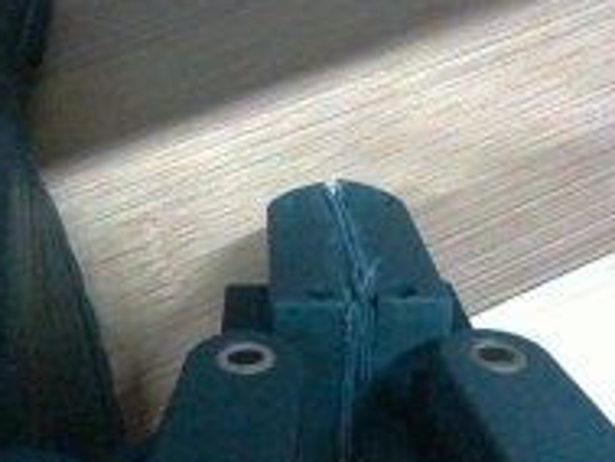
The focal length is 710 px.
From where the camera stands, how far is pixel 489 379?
68mm

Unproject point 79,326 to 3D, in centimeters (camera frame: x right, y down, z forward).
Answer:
(-3.3, 1.4, 10.0)

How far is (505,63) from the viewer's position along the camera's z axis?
0.140 meters

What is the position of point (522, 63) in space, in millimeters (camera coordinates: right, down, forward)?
(41, -33, 140)

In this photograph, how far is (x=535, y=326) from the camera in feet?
0.356

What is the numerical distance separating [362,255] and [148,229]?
0.173ft

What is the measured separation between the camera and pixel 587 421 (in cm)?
6.3

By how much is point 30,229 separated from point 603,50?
0.112 metres

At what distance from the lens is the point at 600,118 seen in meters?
0.132

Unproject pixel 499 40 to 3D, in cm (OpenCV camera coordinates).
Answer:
(3.8, -3.8, 14.3)

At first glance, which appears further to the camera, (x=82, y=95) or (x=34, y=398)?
(x=82, y=95)

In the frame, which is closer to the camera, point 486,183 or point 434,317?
point 434,317

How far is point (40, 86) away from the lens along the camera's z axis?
0.142 meters

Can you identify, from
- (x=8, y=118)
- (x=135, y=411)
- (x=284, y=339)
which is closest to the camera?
(x=284, y=339)

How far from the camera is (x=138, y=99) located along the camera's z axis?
0.139m

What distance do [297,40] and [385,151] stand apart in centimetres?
3.4

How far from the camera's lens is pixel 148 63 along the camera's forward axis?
0.144 meters

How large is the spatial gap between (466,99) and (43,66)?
86 mm

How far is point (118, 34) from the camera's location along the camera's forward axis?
0.149 meters

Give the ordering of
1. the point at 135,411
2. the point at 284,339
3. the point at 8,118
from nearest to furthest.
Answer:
the point at 284,339 → the point at 135,411 → the point at 8,118

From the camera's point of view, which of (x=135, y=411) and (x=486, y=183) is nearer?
(x=135, y=411)

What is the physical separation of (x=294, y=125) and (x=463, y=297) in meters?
0.046

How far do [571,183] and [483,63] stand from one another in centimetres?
3.1
